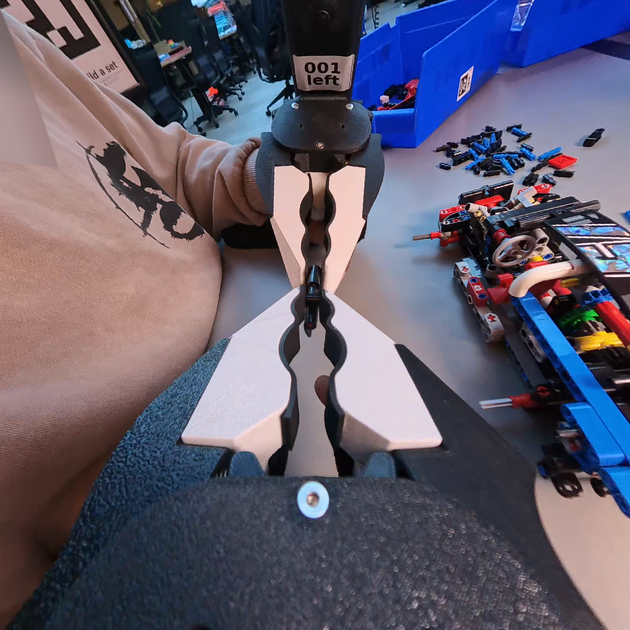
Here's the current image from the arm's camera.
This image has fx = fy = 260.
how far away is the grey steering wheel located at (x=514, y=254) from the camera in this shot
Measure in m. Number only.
0.166
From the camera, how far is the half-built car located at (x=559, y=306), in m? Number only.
0.154
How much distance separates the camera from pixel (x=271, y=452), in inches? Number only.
2.9
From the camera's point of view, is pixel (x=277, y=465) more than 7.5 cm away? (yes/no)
Yes.
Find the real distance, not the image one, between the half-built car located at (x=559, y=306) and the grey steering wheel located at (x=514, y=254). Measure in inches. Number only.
1.5
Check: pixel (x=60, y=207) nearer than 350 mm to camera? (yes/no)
Yes.
